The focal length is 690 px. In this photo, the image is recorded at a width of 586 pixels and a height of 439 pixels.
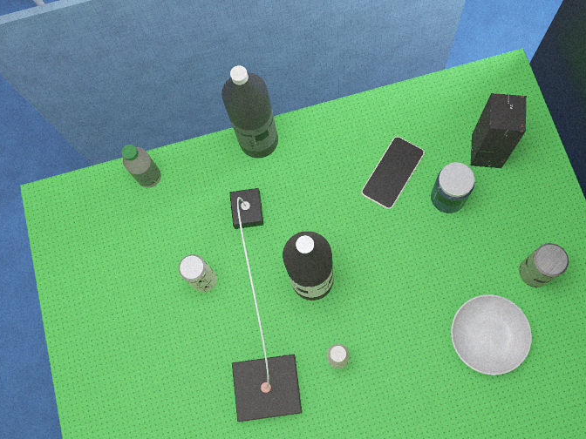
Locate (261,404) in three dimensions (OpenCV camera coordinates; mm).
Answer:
(-62, 364, 1350)

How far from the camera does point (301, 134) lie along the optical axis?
5.023 ft

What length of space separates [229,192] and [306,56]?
642mm

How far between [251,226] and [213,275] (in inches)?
5.61

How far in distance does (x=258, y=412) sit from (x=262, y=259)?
31.5cm

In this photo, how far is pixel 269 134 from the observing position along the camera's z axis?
56.53 inches

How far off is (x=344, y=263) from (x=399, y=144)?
0.293m

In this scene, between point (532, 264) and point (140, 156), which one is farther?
point (140, 156)

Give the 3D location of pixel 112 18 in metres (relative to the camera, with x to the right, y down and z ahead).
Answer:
(-0.405, -0.452, 1.559)

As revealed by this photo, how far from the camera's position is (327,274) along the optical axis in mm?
1251

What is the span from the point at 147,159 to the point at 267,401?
0.547m

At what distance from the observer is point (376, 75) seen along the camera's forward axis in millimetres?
2165

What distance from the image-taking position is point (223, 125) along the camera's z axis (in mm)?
2221

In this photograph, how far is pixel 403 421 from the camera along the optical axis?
135.0cm

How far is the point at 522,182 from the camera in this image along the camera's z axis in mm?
1466

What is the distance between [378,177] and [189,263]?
1.478 feet

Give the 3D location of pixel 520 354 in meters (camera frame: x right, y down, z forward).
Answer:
(0.450, 0.268, 1.346)

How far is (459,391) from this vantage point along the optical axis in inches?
53.44

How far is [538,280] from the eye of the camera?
1337mm
